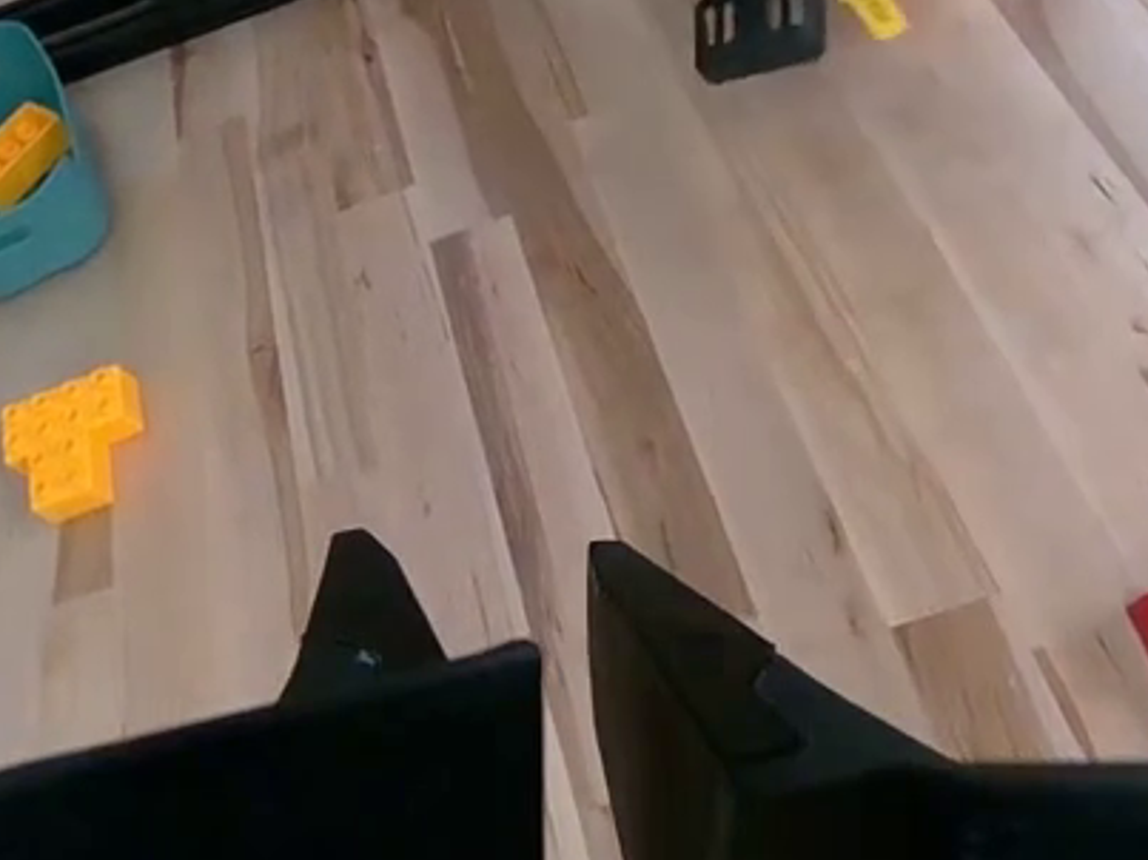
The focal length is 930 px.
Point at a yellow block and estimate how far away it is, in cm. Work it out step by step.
Pixel: (72, 439)
Edge pixels: (16, 470), (144, 422)
Span in the image = √((144 − 16)² + (470 − 422)²) = 137 px
Actual span ≈ 6.3 cm
Depth = focal length × actual span / span in the image = 930 × 6.3 / 137 = 42.8 cm
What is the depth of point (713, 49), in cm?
40.4
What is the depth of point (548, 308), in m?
0.442
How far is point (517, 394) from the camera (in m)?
0.425
